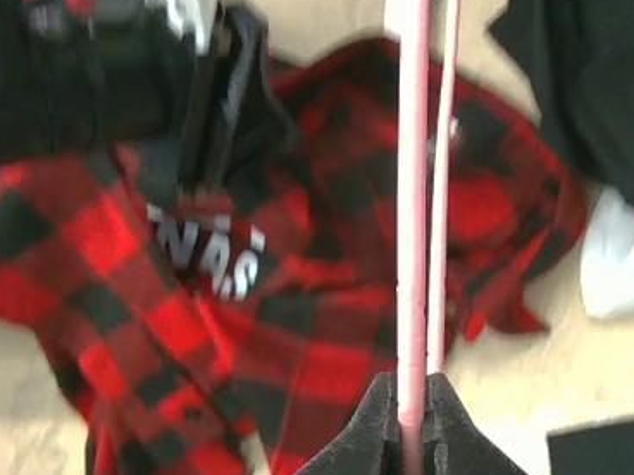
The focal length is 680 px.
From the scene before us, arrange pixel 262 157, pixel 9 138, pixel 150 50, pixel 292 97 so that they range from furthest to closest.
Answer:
1. pixel 292 97
2. pixel 262 157
3. pixel 150 50
4. pixel 9 138

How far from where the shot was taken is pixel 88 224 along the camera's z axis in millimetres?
463

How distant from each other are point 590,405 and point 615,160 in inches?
5.58

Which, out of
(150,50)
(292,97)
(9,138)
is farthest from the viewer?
(292,97)

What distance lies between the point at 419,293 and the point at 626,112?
304 millimetres

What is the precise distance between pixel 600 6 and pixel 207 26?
0.242 metres

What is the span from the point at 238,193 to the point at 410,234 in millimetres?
289

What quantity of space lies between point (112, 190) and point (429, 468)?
397 mm

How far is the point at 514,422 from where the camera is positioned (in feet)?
1.305

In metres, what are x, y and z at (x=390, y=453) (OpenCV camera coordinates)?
(0.010, 0.031, 0.095)

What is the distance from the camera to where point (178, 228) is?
19.18 inches

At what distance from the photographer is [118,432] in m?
0.495

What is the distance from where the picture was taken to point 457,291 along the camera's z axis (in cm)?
39.3

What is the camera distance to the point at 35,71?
0.276 meters

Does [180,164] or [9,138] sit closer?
[9,138]

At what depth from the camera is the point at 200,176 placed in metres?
0.351

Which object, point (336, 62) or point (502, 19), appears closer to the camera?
point (336, 62)

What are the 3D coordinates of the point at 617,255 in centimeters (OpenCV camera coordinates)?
(17.4, 0.9, 37.3)

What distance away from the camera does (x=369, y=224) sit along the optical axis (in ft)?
1.397

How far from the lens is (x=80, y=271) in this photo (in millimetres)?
468

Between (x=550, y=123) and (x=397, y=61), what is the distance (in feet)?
0.362

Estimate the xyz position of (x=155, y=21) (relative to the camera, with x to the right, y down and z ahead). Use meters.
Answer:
(-0.067, -0.091, 0.311)
